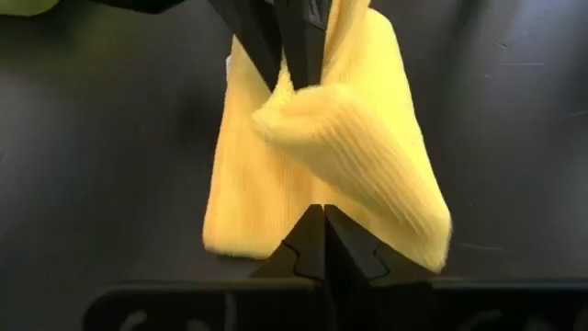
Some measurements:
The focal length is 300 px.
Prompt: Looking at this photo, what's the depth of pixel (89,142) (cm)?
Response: Approximately 17.0 cm.

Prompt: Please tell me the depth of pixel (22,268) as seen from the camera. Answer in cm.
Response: Approximately 13.5 cm.

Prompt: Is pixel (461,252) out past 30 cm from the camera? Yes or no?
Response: No.

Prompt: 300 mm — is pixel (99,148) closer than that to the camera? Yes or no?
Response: Yes.

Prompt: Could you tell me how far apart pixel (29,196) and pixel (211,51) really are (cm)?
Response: Approximately 13.6 cm.

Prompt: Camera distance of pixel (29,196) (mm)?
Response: Approximately 153 mm.

